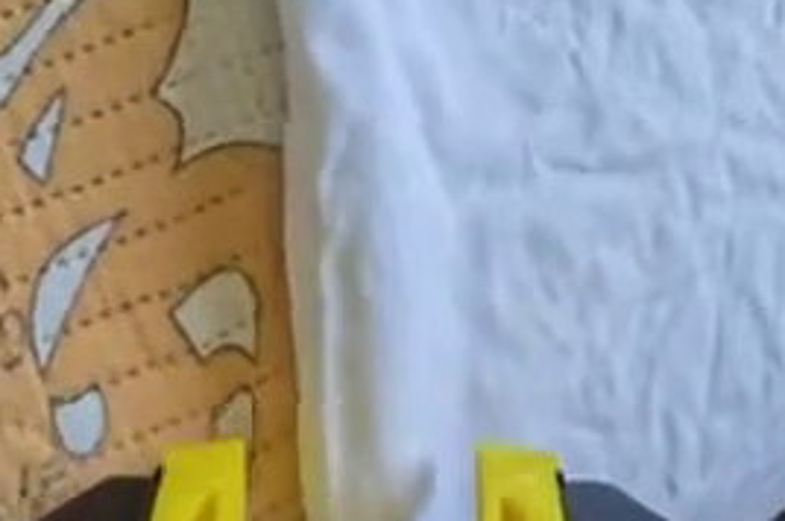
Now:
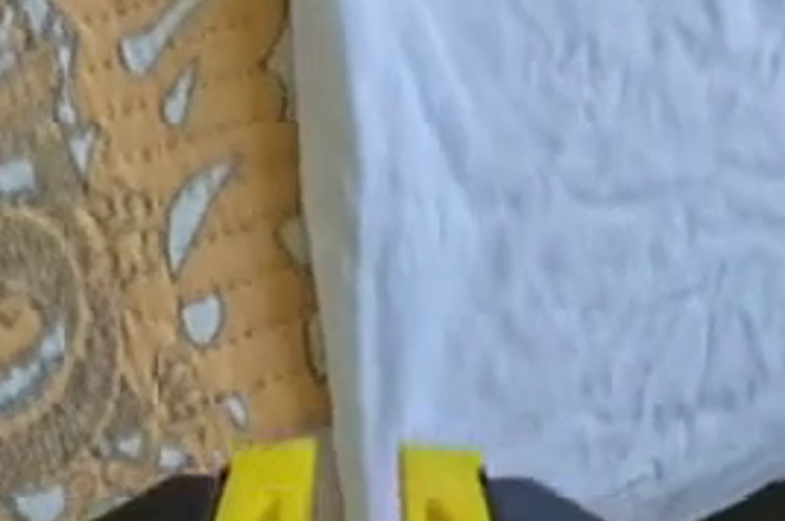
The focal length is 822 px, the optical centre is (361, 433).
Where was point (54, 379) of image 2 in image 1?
out of view
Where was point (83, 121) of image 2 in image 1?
out of view
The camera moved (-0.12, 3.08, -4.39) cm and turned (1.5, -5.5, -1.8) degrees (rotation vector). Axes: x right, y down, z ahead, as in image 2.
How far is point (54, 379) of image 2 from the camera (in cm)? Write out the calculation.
Same point in image 1: out of view, so can't triangulate
Estimated depth: about 20.4 cm
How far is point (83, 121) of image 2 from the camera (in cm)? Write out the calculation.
Same point in image 1: out of view, so can't triangulate
Estimated depth: about 20.0 cm
